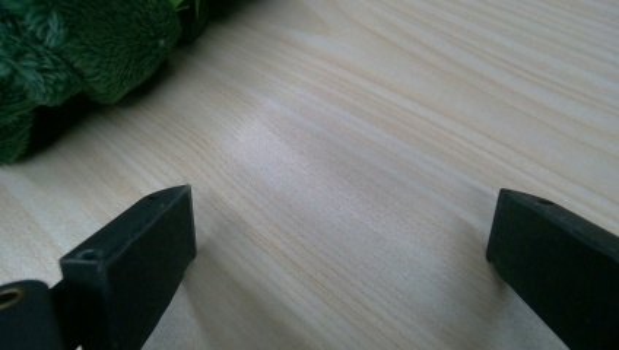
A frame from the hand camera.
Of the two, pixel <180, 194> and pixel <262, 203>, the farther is pixel <262, 203>.
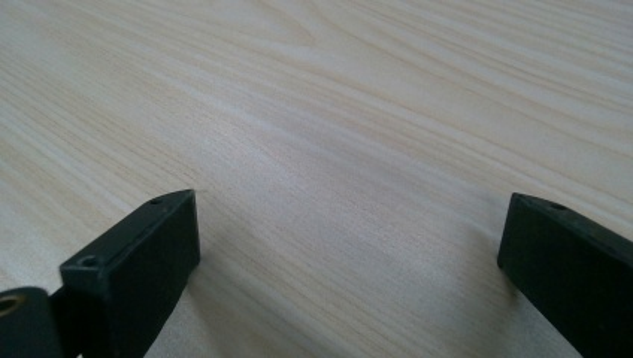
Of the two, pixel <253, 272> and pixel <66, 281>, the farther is pixel <253, 272>.
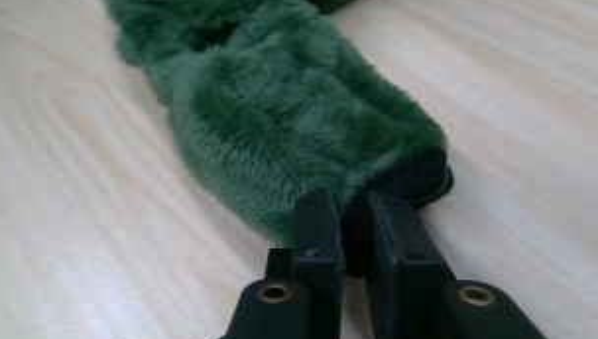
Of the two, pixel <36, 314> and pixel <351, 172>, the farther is pixel <36, 314>.
